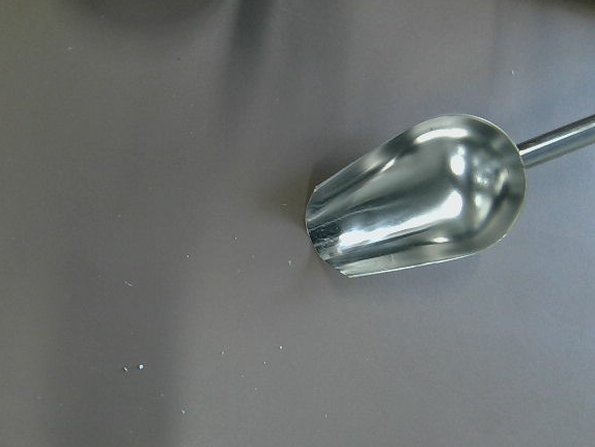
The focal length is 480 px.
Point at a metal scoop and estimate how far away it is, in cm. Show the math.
Pixel: (419, 193)
Edge pixels: (438, 117), (469, 255)
Apparent span = sqrt((469 - 438)**2 + (255 - 117)**2) = 141 px
Real span ~ 9.9 cm
Distance from the camera = focal length * real span / apparent span = 480 * 9.9 / 141 = 33.7 cm
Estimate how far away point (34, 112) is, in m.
0.345
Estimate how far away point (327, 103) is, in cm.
36.0
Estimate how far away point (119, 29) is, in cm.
35.0
